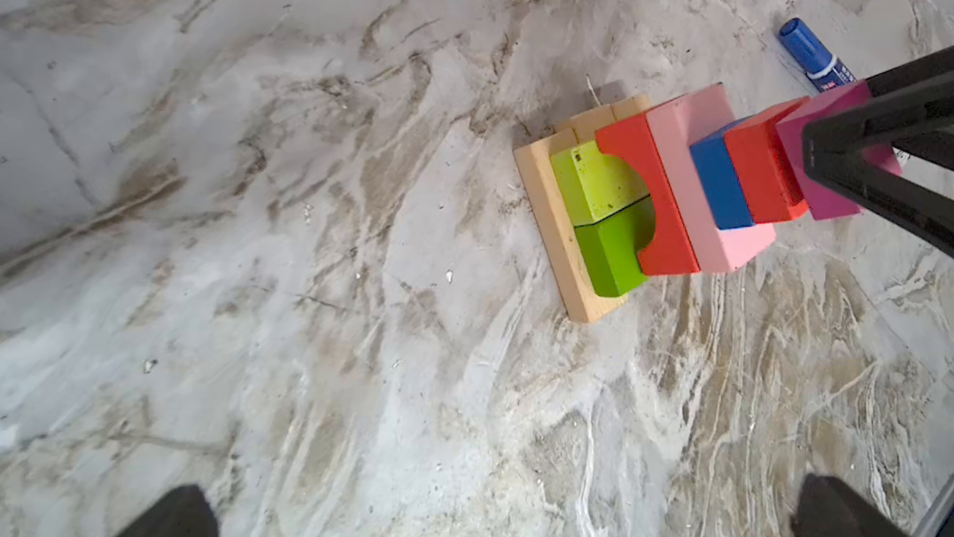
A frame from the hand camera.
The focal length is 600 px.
In gripper-forward terms, how far away is the orange-red cube at x=763, y=165 from the tips?
Options: 0.31 metres | 0.11 metres | 0.52 metres | 0.18 metres

0.11 metres

Is the orange-red cube at x=763, y=165 located on the left relative to the gripper in this image?
Options: Yes | No

No

